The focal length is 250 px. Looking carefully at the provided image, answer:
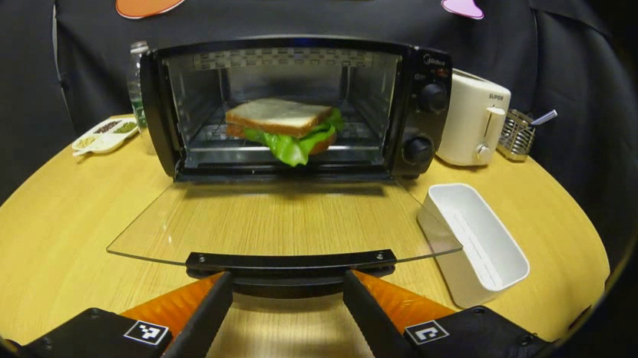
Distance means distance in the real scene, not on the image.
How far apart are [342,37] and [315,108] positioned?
111mm

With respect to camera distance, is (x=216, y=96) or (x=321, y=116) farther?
(x=216, y=96)

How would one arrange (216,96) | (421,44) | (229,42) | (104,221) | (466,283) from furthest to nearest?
(421,44), (216,96), (104,221), (229,42), (466,283)

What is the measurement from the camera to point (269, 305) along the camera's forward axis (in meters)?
0.17

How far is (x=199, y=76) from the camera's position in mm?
282

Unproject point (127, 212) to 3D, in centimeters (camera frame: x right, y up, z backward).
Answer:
(-23.6, -5.1, -23.3)

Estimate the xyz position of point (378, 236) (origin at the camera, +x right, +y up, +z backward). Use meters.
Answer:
(0.061, -0.066, -0.237)

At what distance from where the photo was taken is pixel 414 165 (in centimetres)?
28.9

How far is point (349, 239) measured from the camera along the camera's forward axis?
0.767ft

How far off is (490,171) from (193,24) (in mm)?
776

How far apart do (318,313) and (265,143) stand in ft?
0.66

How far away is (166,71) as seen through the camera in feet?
0.64

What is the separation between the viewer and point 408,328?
0.07 metres

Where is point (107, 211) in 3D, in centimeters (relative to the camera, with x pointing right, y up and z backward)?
(-27.0, -5.2, -22.7)

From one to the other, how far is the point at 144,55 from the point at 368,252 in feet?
0.94

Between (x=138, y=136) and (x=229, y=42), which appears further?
(x=138, y=136)

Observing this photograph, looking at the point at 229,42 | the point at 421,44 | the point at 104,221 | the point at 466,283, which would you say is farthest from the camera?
the point at 421,44

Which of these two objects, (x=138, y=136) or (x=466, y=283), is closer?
(x=466, y=283)

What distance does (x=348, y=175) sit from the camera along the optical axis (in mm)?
289

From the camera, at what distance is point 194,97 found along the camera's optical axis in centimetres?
27.7

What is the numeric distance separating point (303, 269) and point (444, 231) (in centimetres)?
13.8

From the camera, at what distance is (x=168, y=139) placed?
240 millimetres

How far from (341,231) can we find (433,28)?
0.69 m
